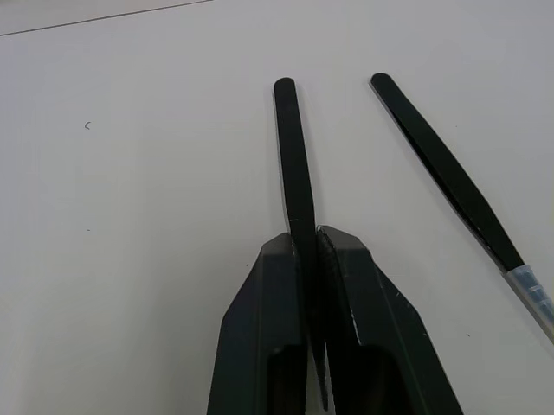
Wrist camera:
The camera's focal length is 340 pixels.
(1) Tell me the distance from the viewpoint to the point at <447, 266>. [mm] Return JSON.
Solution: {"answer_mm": 103}
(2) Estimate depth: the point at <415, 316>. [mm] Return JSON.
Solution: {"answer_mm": 64}
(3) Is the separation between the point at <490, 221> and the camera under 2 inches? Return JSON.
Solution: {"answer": false}
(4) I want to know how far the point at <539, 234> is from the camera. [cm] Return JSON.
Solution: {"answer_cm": 10.7}
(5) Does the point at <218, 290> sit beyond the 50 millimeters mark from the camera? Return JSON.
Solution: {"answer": true}
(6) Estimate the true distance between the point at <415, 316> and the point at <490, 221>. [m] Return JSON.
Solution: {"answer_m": 0.059}
